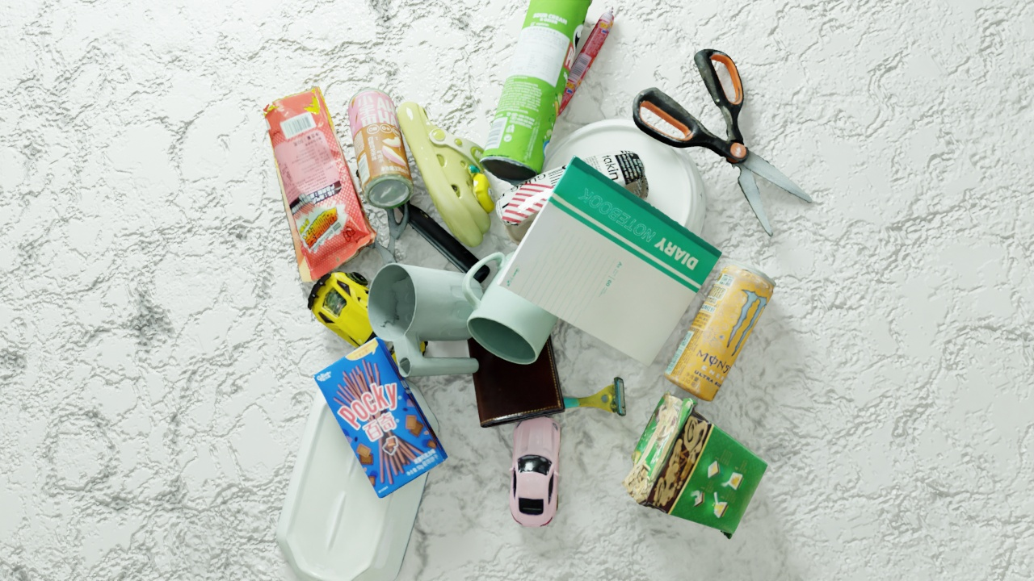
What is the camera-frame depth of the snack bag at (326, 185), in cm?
88.2
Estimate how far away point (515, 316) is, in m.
0.760
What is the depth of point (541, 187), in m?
0.762
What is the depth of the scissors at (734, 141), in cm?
81.4
